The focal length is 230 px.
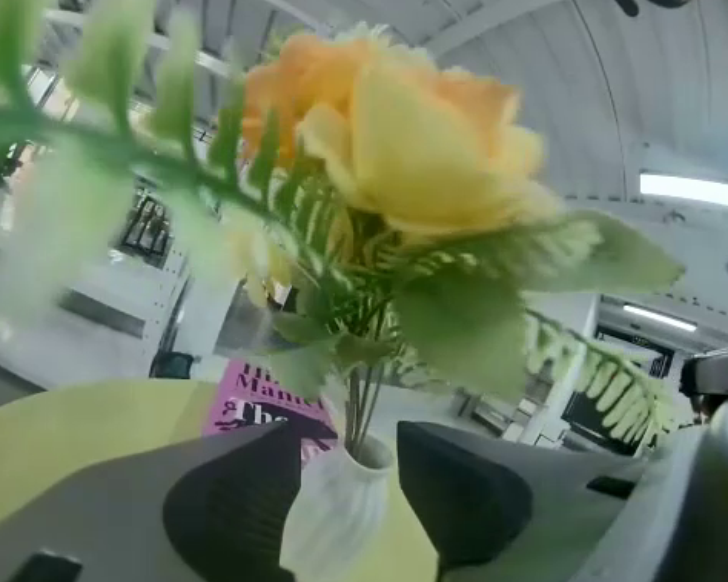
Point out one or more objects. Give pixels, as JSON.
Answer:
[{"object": "white vase", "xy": [327, 522]}]

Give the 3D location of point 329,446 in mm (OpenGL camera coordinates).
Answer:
(-41, -190, -248)

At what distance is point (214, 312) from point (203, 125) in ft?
3.491

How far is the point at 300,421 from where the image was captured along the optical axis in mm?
270

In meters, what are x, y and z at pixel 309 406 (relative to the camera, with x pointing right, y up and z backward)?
(-0.082, -0.175, -0.320)

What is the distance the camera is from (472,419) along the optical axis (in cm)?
299.1

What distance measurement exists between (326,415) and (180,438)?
0.198m

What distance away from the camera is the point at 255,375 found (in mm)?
331

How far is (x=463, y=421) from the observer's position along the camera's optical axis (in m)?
2.859

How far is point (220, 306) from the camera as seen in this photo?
3.683ft

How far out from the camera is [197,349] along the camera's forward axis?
42.43 inches

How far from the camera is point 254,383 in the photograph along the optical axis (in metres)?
0.307

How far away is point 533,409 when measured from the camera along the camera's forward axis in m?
2.311
